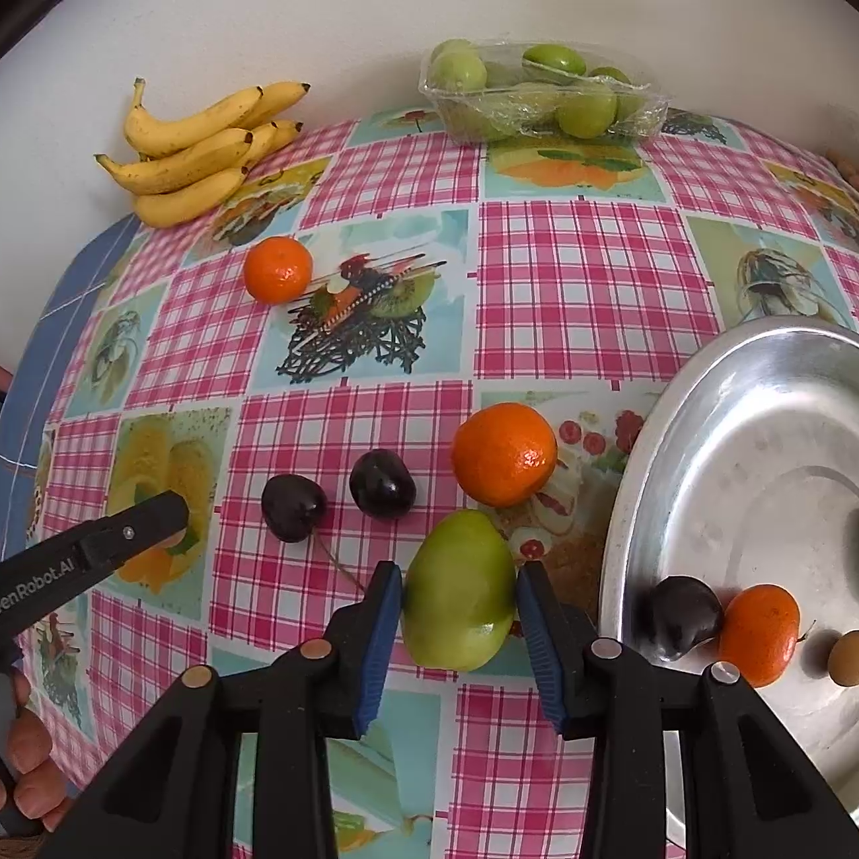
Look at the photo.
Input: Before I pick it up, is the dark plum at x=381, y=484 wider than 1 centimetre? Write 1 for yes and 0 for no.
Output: 1
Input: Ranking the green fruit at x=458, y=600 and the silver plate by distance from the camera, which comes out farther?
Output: The silver plate.
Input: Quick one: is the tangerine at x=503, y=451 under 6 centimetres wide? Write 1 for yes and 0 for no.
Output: 1
